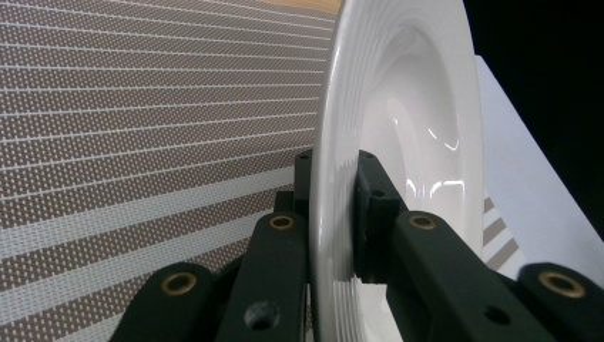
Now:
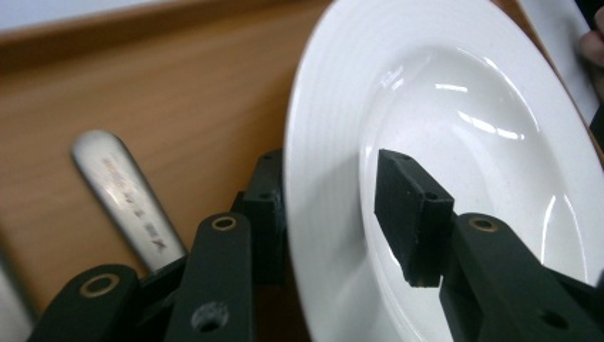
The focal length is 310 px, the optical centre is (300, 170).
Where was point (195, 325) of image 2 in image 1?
on the gripper
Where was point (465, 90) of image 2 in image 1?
out of view
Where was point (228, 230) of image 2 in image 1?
on the gripper
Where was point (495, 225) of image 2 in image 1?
on the gripper
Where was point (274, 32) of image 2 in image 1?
out of view
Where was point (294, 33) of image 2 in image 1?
out of view
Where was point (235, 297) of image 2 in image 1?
on the gripper
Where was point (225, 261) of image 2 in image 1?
on the gripper
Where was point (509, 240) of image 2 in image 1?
on the gripper
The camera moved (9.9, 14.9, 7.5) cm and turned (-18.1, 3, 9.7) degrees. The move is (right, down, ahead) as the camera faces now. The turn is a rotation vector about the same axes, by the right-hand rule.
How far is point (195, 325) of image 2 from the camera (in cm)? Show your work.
In image 1: it moves with the camera, so can't triangulate
Estimated depth ~ 4.8 cm
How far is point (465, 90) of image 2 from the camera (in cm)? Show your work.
In image 1: out of view, so can't triangulate
Estimated depth ~ 16.8 cm
